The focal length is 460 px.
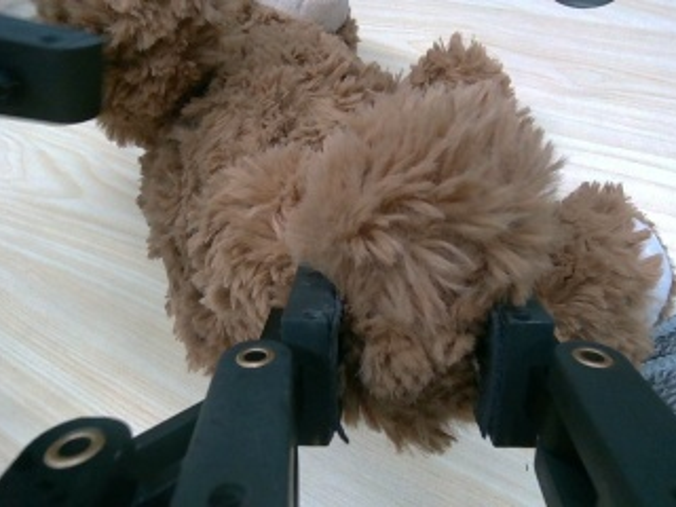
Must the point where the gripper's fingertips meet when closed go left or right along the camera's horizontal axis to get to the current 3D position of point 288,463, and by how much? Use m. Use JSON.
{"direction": "left", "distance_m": 0.019}

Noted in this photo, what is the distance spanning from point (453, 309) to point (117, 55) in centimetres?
15.1

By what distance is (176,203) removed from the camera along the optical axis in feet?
0.542

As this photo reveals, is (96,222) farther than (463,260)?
Yes

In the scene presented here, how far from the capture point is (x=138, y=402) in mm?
231

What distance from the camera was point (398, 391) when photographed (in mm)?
83

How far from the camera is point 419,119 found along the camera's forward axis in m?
0.089

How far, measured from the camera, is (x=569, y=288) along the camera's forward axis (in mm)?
98

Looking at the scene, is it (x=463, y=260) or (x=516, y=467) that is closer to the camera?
(x=463, y=260)

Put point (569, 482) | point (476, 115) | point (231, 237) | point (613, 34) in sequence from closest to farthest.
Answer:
1. point (569, 482)
2. point (476, 115)
3. point (231, 237)
4. point (613, 34)

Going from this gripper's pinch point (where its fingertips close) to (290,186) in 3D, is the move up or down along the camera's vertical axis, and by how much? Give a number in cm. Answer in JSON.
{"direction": "up", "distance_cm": 2.3}

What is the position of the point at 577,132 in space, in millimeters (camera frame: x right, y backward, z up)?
(137, -254, 69)

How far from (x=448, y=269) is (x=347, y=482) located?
0.482 ft

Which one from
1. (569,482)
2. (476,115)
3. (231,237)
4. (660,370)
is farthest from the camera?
(660,370)

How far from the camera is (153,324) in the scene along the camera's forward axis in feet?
0.823

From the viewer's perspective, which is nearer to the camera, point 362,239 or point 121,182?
point 362,239

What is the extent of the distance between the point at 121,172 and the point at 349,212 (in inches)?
10.82

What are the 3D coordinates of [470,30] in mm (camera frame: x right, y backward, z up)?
(92, -313, 155)

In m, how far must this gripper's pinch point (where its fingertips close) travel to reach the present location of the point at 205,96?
0.111

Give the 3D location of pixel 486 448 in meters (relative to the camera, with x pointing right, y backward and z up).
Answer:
(0.062, -0.187, -0.081)

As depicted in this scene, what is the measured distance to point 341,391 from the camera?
0.276 feet

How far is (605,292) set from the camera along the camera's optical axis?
97 mm

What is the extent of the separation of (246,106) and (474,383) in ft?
0.409

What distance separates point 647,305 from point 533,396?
46 mm

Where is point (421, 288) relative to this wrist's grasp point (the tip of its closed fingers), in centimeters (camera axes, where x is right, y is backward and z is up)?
(0.1, 3.1, 0.0)

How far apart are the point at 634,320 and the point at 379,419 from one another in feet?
0.200

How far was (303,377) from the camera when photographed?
7.4 centimetres
